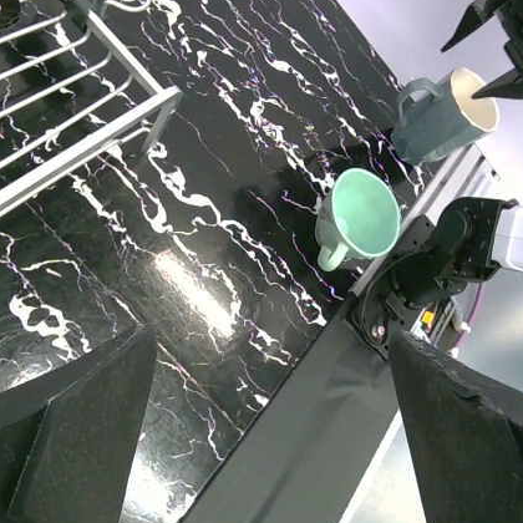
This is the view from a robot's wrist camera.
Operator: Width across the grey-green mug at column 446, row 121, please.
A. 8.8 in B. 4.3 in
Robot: B
